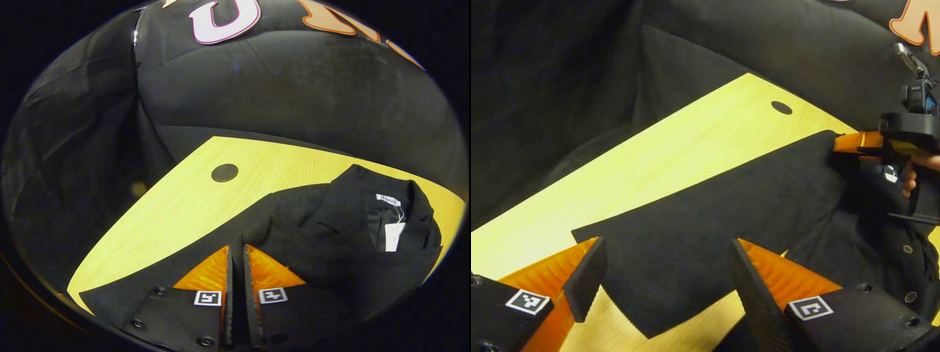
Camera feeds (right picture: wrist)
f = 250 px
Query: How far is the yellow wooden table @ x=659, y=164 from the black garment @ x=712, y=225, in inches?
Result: Around 4.0 inches, point to point.
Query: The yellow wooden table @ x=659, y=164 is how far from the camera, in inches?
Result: Approximately 10.9 inches.
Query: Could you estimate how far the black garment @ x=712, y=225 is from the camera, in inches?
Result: I'd say 9.2 inches.
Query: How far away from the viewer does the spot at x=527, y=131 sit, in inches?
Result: Roughly 20.6 inches from the viewpoint.
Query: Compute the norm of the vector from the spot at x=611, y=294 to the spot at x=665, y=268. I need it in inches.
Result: Straight line: 2.0 inches.
